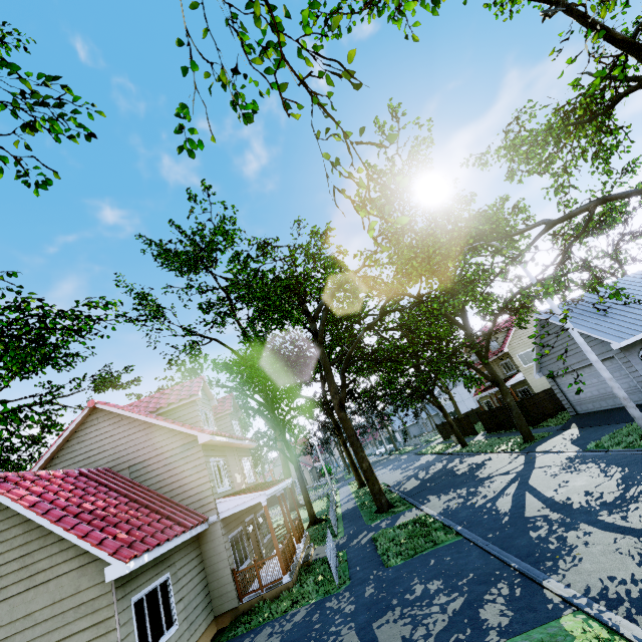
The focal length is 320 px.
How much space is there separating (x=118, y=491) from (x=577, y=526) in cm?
1405

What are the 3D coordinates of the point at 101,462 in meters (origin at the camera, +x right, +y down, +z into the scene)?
(-9.11, 5.90, 13.34)

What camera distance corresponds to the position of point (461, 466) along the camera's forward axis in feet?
71.6

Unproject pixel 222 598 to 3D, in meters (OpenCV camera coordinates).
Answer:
(-3.52, 9.89, 11.45)

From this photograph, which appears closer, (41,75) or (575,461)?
(41,75)

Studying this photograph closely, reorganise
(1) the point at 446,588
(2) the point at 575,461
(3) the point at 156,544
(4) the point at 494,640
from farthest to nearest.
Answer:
(2) the point at 575,461, (3) the point at 156,544, (1) the point at 446,588, (4) the point at 494,640

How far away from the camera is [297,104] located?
13.6 feet

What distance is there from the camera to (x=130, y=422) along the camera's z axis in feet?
45.7

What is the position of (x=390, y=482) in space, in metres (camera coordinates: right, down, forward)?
(6.23, 14.40, 28.70)

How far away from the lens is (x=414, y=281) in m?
12.2

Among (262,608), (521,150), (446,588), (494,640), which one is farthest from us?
(262,608)

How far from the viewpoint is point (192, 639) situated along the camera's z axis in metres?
9.62

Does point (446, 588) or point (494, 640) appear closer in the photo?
point (494, 640)

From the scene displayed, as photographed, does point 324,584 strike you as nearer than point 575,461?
Yes

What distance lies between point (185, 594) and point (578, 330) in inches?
818

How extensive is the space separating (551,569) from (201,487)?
1150 cm

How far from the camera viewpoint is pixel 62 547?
795cm

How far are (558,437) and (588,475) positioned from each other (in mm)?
7909

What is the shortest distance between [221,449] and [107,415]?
519 cm

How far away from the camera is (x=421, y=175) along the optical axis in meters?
16.0

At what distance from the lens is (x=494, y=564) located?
818 cm

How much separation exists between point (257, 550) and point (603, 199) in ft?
62.3

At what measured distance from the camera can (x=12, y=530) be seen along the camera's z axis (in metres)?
8.14
